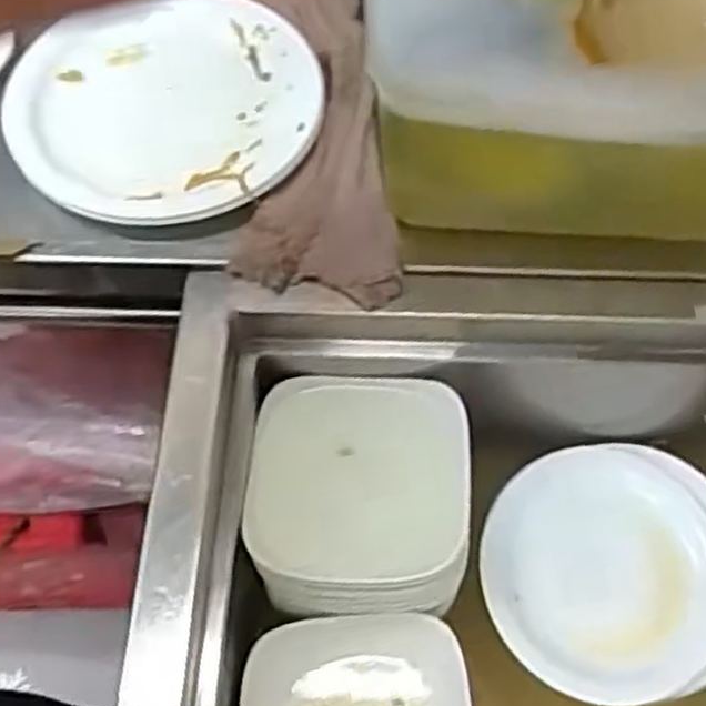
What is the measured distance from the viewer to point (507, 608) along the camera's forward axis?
67.9 cm

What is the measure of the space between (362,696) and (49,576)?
27.28 inches

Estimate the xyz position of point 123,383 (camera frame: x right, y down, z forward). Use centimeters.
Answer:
(-22.9, 2.9, 92.9)

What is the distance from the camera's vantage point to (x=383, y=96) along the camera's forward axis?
1.730 ft

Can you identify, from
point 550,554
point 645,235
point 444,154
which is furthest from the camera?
point 550,554

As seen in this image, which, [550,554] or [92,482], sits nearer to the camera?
[550,554]

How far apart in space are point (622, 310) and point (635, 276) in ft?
0.091

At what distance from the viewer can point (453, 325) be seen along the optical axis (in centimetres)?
62.0

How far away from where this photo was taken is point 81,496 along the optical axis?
2.918 ft

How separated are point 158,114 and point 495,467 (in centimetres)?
38.1

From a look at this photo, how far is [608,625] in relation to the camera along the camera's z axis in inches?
26.44

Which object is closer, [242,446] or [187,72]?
[242,446]

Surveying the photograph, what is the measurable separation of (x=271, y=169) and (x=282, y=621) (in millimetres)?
319

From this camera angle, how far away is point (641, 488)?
2.346 feet

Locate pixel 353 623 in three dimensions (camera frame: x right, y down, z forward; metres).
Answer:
(0.002, 0.186, 0.634)

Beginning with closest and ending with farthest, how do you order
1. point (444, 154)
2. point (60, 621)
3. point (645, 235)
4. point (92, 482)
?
point (444, 154) → point (645, 235) → point (92, 482) → point (60, 621)

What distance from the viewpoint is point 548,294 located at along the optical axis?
61.7cm

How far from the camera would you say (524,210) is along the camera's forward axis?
2.011ft

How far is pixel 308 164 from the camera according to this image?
0.650 m

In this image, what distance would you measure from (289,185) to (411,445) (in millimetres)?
207

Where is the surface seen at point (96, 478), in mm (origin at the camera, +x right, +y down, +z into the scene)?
(-242, 118, 887)

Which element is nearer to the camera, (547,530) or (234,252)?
(234,252)

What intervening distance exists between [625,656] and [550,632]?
0.057 metres
